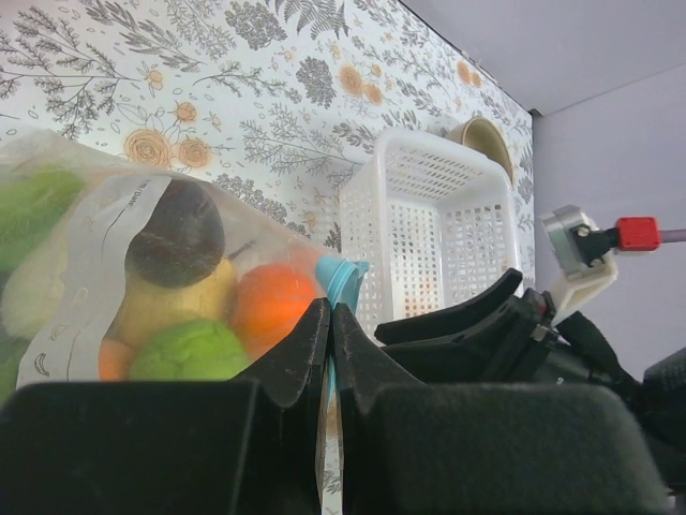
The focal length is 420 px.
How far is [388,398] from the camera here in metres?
0.035

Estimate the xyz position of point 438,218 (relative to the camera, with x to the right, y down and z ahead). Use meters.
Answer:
(0.152, -0.063, 0.615)

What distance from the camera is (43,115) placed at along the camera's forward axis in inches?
12.43

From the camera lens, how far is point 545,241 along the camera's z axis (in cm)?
85.5

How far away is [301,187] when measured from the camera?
468 mm

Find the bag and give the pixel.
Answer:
(97, 230)

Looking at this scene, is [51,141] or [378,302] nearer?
[51,141]

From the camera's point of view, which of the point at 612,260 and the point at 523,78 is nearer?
the point at 612,260

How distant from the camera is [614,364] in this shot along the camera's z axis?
256mm

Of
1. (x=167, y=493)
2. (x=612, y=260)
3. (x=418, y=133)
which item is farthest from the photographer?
(x=418, y=133)

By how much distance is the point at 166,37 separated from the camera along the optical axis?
1.267 feet

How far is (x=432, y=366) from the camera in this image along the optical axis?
26.8 centimetres

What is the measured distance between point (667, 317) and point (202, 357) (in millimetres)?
775

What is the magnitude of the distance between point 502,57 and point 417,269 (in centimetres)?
46.8

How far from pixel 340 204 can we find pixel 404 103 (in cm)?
22.0

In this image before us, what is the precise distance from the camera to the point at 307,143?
0.480m

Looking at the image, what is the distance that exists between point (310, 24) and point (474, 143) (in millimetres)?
306

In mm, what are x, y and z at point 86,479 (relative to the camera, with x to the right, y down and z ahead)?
(-18, 15, 29)
